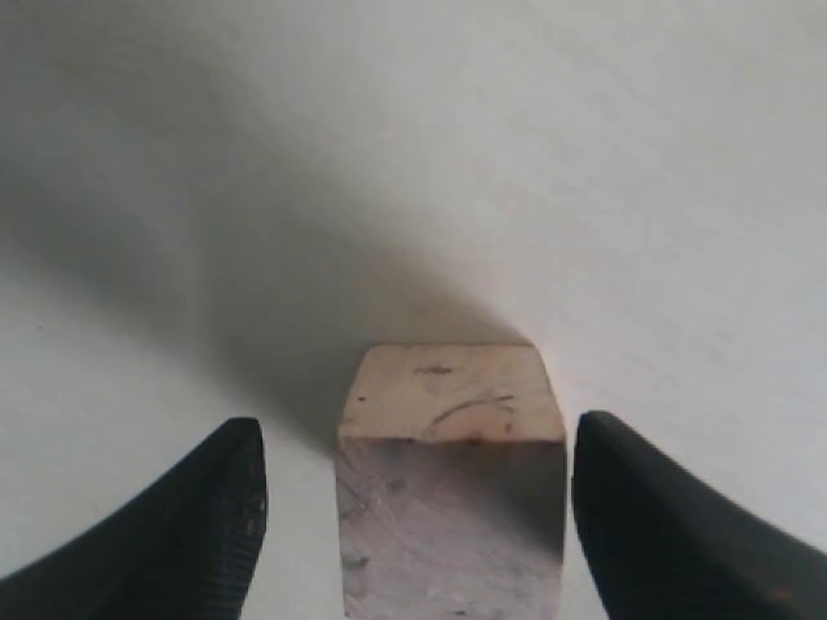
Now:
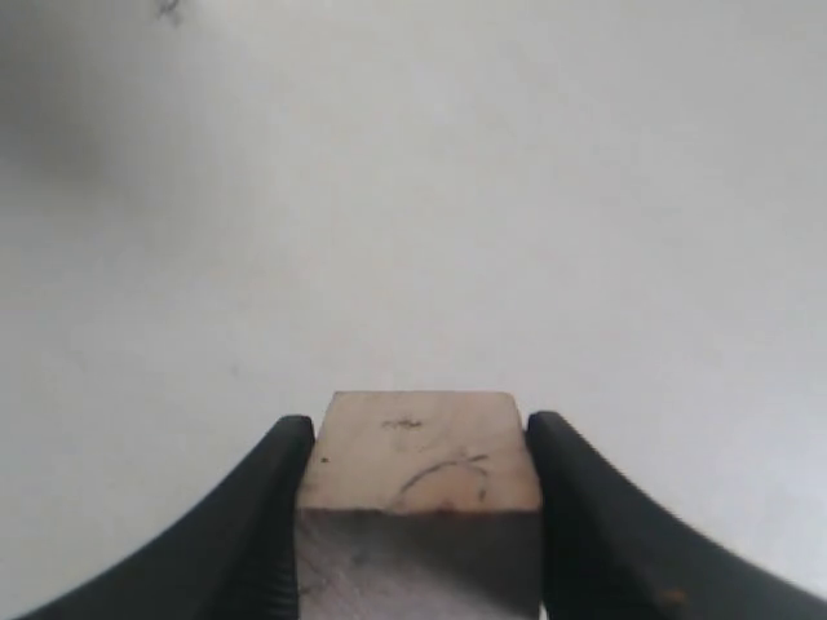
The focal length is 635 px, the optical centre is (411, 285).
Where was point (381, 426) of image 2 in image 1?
moved
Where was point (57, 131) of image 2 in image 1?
[171, 70]
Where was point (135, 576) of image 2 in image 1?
on the gripper
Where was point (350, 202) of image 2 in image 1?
[586, 167]
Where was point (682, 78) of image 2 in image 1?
out of view
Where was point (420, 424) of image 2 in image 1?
moved
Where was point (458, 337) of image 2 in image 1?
[730, 365]
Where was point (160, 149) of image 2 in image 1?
[313, 93]
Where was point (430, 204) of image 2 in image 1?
[713, 169]
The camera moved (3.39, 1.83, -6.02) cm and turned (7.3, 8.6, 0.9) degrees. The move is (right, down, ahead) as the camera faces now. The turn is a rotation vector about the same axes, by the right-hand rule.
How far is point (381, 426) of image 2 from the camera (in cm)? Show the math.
In image 1: it moved, so can't triangulate
Depth by eye ~ 10.8 cm
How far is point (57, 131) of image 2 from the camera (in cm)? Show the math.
In image 1: (171, 70)
Lens distortion: small
Without the rotation = (171, 70) rotated by (-7.3, -8.6, -0.9) degrees = (63, 150)
Parallax in y = 150 - 131 = 19 px
Pixels from centre = 150 - 285 = -135 px
Depth = (focal length * move down - pixels from centre * move ahead) / parallax = (635 * 1.83 - (-135) * (-6.02)) / 19 = (1162.05 - 812.7) / 19 = 349.35 / 19 = 18.4 cm
